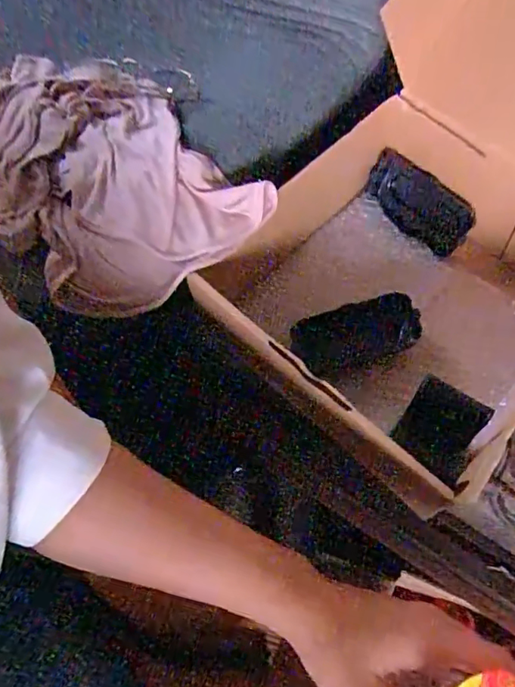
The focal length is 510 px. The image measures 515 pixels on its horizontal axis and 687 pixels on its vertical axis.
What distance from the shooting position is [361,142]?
537mm

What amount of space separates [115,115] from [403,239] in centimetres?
28.5

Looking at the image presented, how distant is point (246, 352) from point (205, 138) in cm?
25.9

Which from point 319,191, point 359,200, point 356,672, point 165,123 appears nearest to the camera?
point 356,672

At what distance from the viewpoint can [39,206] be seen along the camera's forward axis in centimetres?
41.1

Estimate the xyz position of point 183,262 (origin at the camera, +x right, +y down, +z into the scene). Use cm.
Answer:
(-5.6, -6.1, 40.9)

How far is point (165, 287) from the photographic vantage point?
1.330ft

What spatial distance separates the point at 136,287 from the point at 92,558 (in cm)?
20.1

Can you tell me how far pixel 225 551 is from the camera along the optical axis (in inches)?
11.18

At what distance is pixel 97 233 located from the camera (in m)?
0.403

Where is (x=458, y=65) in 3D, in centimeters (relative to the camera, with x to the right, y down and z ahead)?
(14.8, -20.1, 38.4)

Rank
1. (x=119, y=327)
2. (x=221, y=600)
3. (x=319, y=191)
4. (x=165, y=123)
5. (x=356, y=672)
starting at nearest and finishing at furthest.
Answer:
(x=356, y=672)
(x=221, y=600)
(x=119, y=327)
(x=165, y=123)
(x=319, y=191)

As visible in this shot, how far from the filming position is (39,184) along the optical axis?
0.417 m

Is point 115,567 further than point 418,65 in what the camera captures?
No

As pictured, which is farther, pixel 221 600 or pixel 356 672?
pixel 221 600

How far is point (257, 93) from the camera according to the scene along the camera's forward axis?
18.69 inches

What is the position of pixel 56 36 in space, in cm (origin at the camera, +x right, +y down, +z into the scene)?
(-19.0, -29.0, 53.6)

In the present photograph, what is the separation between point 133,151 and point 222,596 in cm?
34.3

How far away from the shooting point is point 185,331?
1.307ft

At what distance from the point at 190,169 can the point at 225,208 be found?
40mm

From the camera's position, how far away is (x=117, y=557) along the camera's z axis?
0.914ft

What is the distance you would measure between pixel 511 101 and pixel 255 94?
215 mm

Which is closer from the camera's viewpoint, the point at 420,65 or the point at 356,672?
the point at 356,672
